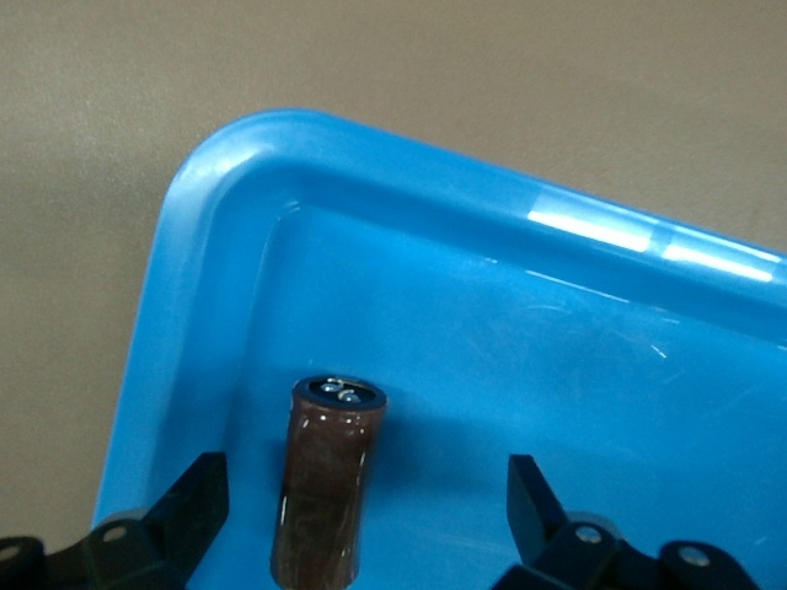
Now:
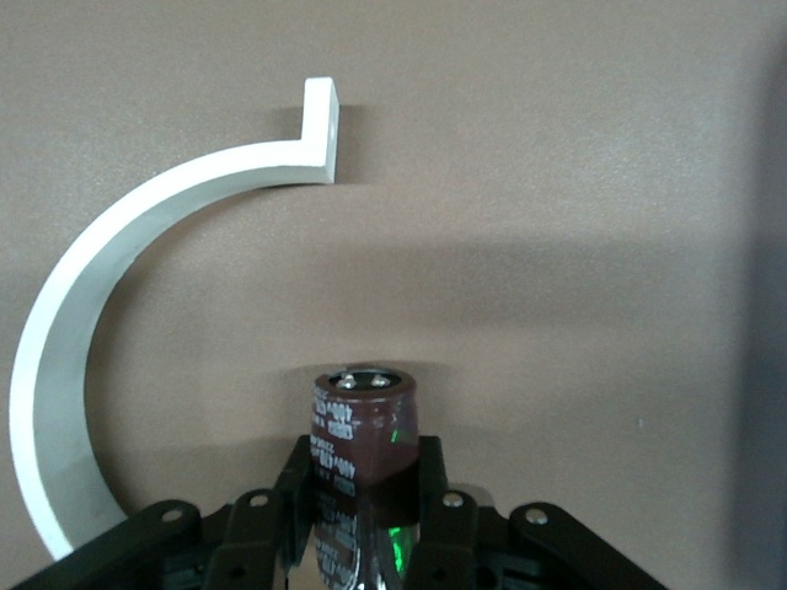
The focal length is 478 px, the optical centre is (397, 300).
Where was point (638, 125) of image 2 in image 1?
[28, 196]
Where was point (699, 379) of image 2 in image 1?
[59, 465]
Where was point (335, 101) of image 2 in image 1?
out of view
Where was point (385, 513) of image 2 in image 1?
moved
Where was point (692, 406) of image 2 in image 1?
[49, 490]
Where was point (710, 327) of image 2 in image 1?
[78, 418]
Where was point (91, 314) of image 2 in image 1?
out of view
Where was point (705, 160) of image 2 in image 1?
[95, 250]
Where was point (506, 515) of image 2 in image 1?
on the gripper
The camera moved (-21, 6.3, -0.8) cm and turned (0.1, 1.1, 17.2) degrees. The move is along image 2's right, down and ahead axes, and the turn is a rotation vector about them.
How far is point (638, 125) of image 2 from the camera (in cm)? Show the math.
Match in image 1: (28, 196)
Lens distortion: small
Without the rotation = (28, 196) rotated by (-0.1, -1.1, -17.2) degrees = (-1, 312)
Disparity in x = -1 - 638 = -639 px
Pixels from centre = -1 - 397 = -398 px
Depth = (focal length * move right - pixels from centre * move ahead) / disparity = (478 * (-21) - (-398) * (-0.8)) / (-639) = (-10038 - 318.4) / (-639) = -10356.4 / (-639) = 16.2 cm
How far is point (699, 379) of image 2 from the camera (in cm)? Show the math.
Match in image 1: (59, 465)
Lens distortion: small
Without the rotation = (59, 465) rotated by (-0.1, -1.1, -17.2) degrees = (110, 563)
Disparity in x = 110 - 699 = -589 px
Pixels from centre = 110 - 397 = -287 px
Depth = (focal length * move right - pixels from centre * move ahead) / disparity = (478 * (-21) - (-287) * (-0.8)) / (-589) = (-10038 - 229.6) / (-589) = -10267.6 / (-589) = 17.4 cm
